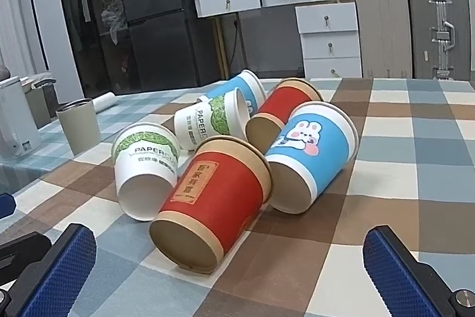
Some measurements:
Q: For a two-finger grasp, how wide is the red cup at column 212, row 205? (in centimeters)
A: Approx. 6.2 centimeters
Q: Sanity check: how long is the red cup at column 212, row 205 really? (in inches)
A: Approx. 4.3 inches
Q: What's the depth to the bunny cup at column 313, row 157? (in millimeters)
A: Approx. 262 millimeters
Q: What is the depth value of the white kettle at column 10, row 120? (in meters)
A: Approx. 0.838 meters
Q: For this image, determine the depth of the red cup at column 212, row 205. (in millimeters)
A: Approx. 219 millimeters
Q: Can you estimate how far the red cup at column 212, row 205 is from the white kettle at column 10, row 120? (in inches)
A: Approx. 35.7 inches
